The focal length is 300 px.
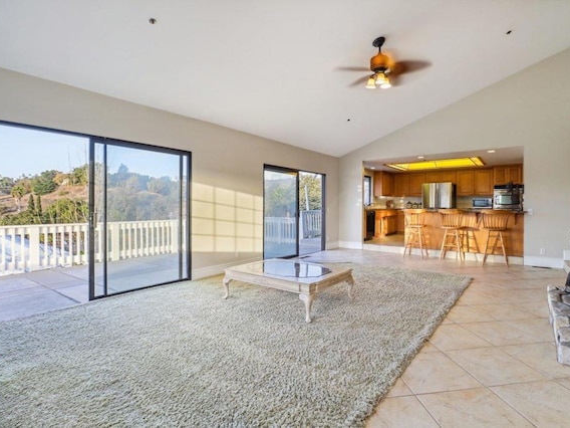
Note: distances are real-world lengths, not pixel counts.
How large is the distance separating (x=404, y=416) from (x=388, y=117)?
5.68 metres

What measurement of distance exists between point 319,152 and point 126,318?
5.54 meters

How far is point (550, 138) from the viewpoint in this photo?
5.11m

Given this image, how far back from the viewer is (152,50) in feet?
10.6

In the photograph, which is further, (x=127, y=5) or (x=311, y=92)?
(x=311, y=92)

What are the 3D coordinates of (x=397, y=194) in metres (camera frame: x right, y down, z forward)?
(3.76, -0.65, 9.68)

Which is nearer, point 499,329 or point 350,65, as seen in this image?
point 499,329

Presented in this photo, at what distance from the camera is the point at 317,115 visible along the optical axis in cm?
550

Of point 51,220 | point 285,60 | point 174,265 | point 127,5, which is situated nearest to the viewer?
point 127,5

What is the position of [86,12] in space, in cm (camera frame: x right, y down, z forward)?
(-171, -175, 267)

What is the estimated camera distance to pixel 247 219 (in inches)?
221

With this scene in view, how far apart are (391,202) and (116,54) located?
352 inches

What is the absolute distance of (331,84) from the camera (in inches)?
182

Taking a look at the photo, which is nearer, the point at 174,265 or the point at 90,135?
the point at 90,135

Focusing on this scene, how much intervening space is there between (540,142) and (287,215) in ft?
16.4

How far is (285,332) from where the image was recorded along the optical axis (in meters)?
2.72

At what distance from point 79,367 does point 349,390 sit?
191 centimetres

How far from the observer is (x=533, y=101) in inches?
205

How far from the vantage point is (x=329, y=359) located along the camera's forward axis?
2220mm

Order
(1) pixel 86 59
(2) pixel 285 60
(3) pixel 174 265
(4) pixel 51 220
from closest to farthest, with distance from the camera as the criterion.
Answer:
(1) pixel 86 59 → (2) pixel 285 60 → (3) pixel 174 265 → (4) pixel 51 220

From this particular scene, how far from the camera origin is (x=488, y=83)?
552 centimetres

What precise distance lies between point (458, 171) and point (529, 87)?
3.48 metres

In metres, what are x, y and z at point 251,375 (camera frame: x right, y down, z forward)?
(-0.22, 1.09, 2.04)
